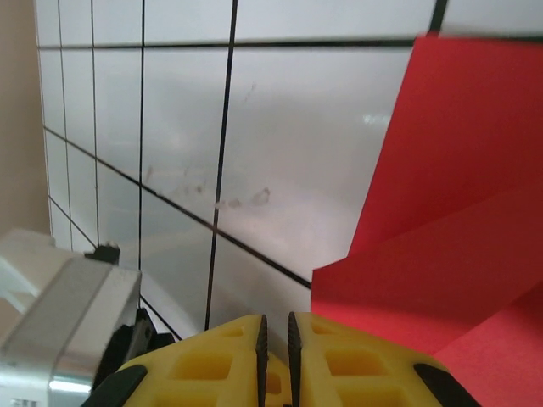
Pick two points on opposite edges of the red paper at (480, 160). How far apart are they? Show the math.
True size ≈ 4.3 cm
Opposite edges: (388, 132), (533, 177)
Size in pixels = √((533 − 388)² + (177 − 132)²) = 152 px
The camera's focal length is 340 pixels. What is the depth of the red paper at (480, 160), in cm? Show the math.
Distance = focal length × true size ÷ size in pixels = 340 × 4.3 ÷ 152 = 9.6 cm
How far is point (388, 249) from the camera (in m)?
0.114
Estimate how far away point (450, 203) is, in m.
0.103
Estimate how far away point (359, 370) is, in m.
0.072
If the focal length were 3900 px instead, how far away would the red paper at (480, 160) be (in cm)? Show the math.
Distance = focal length × true size ÷ size in pixels = 3900 × 4.3 ÷ 152 = 110.3 cm
